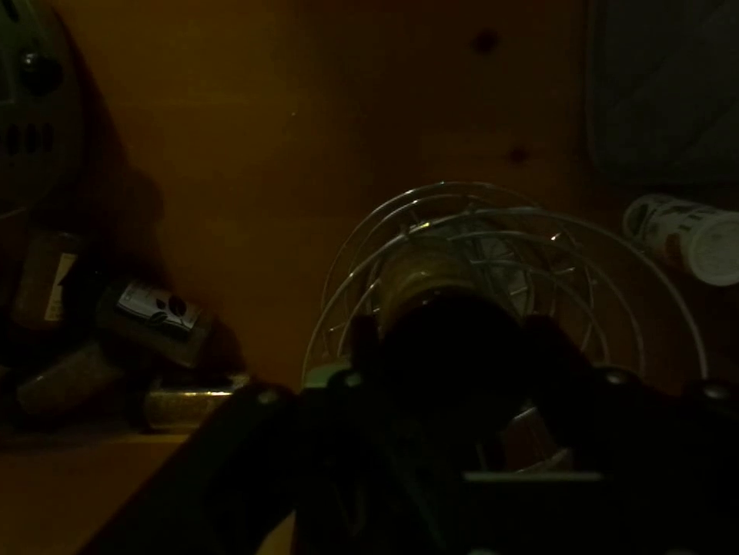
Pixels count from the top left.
closest to lens, the black lid at pixel (448, 331) or the white shaker at pixel (702, 239): The black lid.
the point at (292, 65) z distance from camera: 15 inches.
3D distance between the black lid at pixel (448, 331) and the point at (268, 109): 10 inches.
depth of the point at (142, 135): 15 inches.
the point at (203, 395) / the white shaker at pixel (702, 239) distance: 13 inches.
